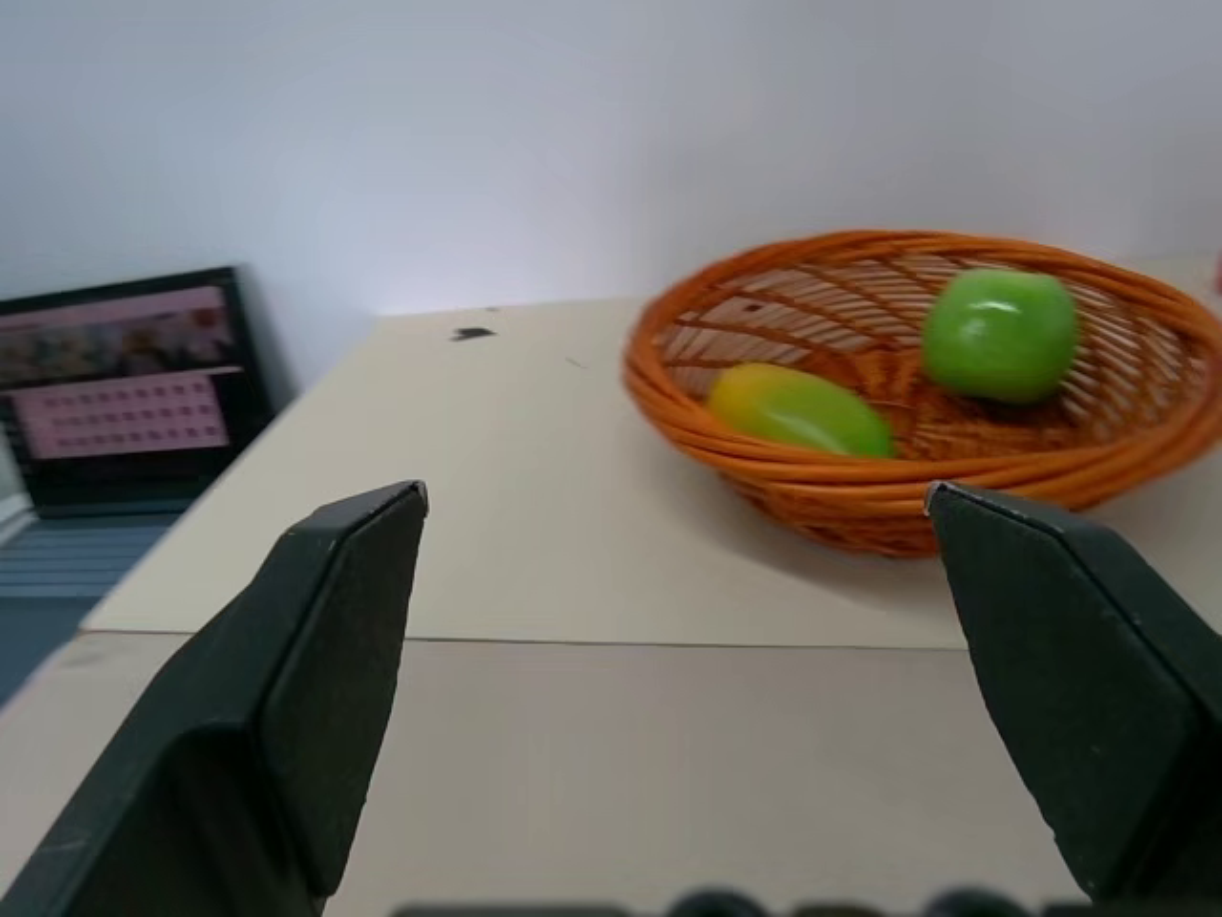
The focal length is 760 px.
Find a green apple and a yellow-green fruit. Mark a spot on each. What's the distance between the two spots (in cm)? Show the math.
Green apple: at (1001, 329), depth: about 36.3 cm
Yellow-green fruit: at (802, 411), depth: about 33.5 cm
Difference across the image: about 11.3 cm
Depth difference = 36.3 - 33.5 = 2.8 cm
Straight-line distance = sqrt(difference across the image^2 + depth difference^2) = sqrt(11.3^2 + 2.8^2) = 11.6 cm
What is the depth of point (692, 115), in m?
0.552
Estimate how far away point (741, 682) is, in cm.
29.2
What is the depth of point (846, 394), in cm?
34.6
